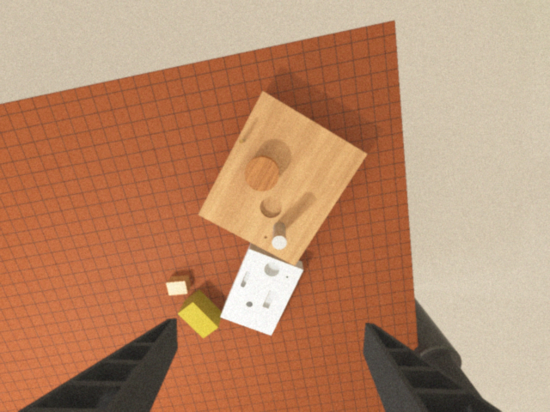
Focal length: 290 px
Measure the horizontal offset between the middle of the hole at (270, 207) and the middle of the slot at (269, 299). around 17 cm
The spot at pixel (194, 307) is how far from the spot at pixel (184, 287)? around 4 cm
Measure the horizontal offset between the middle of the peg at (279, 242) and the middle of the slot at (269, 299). around 14 cm
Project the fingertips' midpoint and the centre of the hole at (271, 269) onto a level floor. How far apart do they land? around 15 cm
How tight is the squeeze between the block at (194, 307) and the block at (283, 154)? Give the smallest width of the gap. around 15 cm
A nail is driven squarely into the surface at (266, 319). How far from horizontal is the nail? around 90 degrees
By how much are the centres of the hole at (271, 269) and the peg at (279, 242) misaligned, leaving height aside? around 8 cm
